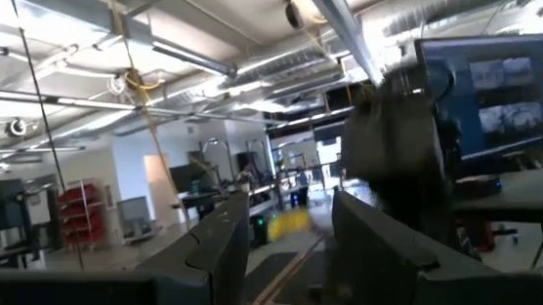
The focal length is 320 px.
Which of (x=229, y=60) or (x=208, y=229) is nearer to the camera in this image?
(x=208, y=229)

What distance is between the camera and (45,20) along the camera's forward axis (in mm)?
2707

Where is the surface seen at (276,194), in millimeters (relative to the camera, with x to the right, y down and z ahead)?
(82, 697, 5253)

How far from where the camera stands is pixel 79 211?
535.9cm

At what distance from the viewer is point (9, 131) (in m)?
4.818

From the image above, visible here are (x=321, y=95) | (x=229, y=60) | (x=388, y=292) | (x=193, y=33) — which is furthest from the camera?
(x=321, y=95)

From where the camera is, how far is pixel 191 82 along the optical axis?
481.6 cm

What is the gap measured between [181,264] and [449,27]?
447.5 cm

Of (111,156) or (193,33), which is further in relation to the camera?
(111,156)

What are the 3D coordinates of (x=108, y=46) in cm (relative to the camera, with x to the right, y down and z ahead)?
(-170.5, -111.4, 324.9)

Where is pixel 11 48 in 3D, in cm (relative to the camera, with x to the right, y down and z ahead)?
(-268.8, -107.9, 315.9)

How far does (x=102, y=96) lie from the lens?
4.515 meters

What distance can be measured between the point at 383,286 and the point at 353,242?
0.018 m

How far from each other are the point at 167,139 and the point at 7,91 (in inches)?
90.34

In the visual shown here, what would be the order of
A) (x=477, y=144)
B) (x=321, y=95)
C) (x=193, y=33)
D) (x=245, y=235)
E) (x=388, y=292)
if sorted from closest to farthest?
(x=388, y=292), (x=245, y=235), (x=477, y=144), (x=193, y=33), (x=321, y=95)

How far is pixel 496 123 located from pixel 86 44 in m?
3.584

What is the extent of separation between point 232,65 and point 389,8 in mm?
2171

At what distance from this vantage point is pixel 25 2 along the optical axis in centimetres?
235.7

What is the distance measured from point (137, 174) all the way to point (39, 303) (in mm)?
5797

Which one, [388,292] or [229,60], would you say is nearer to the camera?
[388,292]

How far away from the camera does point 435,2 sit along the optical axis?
3.256 metres

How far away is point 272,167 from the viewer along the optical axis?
5.379 meters

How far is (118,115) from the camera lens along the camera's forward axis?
5172mm
